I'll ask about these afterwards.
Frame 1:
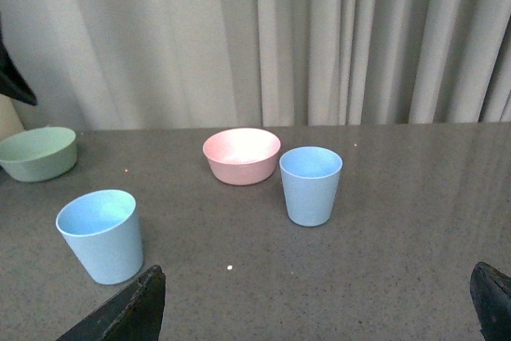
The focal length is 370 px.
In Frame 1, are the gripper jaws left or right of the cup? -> right
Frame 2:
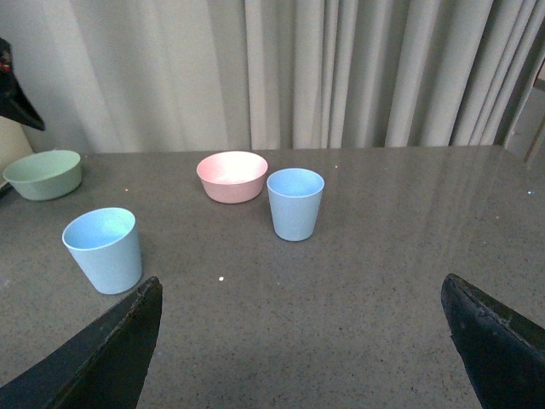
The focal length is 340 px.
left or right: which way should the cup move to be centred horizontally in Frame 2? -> right
